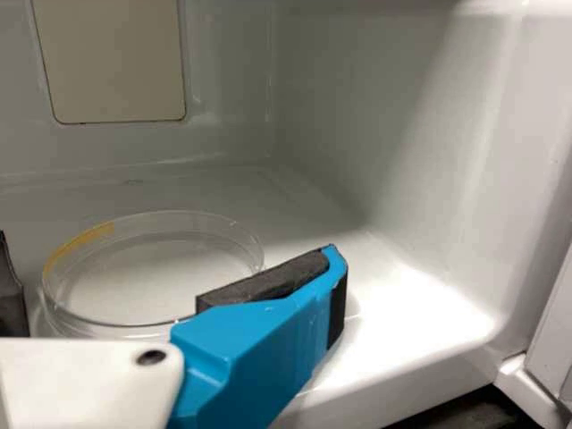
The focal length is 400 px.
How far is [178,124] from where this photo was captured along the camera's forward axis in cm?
37.1

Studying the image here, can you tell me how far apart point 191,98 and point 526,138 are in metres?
0.288

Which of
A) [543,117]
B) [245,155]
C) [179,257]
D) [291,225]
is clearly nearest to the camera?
[543,117]

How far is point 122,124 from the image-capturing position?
1.157ft

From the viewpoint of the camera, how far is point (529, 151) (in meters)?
0.149

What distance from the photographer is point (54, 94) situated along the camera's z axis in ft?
1.062

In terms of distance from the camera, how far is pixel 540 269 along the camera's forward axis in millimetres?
161

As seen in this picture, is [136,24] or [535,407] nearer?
[535,407]

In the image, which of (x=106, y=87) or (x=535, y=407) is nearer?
(x=535, y=407)

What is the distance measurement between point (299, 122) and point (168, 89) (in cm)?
12.0

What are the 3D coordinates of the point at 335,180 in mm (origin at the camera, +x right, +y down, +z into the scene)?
(39, -24, 301)

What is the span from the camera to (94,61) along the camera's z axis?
32.6 cm

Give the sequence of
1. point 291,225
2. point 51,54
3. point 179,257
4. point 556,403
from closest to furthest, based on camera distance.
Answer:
point 556,403
point 179,257
point 291,225
point 51,54

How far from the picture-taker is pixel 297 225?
0.270 metres

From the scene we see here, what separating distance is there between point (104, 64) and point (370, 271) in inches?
10.60

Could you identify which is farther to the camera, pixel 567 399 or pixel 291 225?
pixel 291 225

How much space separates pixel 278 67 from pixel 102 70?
0.151 m

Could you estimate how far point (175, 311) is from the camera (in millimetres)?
182

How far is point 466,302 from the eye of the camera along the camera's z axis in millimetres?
188

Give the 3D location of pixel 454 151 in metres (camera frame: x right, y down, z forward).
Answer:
(0.078, -0.027, 0.184)

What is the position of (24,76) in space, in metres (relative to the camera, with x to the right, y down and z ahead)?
(-0.200, -0.104, 0.312)

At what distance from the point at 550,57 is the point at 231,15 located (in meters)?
0.280

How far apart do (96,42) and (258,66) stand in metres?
0.137
